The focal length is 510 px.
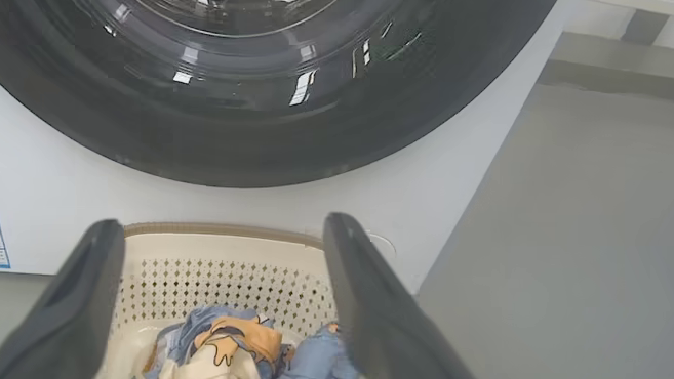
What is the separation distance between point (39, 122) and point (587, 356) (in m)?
0.696

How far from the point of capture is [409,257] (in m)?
0.638

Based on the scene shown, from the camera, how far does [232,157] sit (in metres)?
0.441

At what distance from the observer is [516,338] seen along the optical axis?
0.701 m

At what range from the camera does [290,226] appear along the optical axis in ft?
1.859

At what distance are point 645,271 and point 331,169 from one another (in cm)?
63.6

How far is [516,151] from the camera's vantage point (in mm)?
1060

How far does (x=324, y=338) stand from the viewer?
18.02 inches

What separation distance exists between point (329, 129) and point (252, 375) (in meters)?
0.230

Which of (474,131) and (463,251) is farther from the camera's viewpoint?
(463,251)

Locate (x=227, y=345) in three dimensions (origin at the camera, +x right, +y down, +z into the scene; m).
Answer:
(-0.096, 0.138, 0.448)

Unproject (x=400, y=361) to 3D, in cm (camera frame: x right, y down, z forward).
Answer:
(0.9, 2.5, 8.1)

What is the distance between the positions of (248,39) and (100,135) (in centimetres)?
15.7

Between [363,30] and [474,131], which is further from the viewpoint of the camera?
[474,131]

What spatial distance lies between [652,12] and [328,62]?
4.229 feet

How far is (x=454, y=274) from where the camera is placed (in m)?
0.761

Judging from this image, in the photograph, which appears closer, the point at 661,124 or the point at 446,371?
the point at 446,371

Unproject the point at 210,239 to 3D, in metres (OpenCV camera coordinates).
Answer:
(-0.134, 0.055, 0.536)

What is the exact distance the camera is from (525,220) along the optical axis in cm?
89.8

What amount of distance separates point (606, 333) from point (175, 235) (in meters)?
0.581

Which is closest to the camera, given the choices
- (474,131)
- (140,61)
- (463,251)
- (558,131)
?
(140,61)

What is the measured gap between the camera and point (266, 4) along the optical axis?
434 mm

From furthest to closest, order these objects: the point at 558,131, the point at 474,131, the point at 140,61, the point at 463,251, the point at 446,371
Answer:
the point at 558,131 > the point at 463,251 > the point at 474,131 > the point at 140,61 > the point at 446,371
